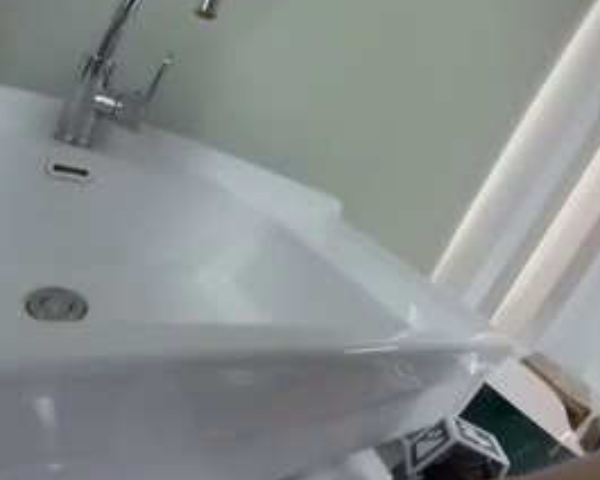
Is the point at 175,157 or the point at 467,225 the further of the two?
the point at 467,225

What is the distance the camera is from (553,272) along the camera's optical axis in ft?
6.125

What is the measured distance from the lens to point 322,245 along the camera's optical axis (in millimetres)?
549

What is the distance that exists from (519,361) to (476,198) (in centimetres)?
94.6

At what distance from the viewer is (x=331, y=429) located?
0.763 feet

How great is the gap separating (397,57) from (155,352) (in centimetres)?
94.9

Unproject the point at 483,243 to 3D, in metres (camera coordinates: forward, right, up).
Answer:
(1.296, 0.741, 0.020)

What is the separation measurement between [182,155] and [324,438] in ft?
1.568

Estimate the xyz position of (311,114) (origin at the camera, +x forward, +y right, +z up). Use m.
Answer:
(0.820, 0.019, 0.289)

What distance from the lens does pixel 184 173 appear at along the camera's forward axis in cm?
54.9

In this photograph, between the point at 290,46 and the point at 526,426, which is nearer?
the point at 526,426

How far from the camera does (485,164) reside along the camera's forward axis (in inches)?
49.33

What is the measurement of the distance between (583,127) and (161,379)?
5.727 ft

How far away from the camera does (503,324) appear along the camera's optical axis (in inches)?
79.13

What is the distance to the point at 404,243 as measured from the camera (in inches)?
47.51

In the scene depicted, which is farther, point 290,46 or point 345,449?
point 290,46

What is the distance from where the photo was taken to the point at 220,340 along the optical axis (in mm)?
131
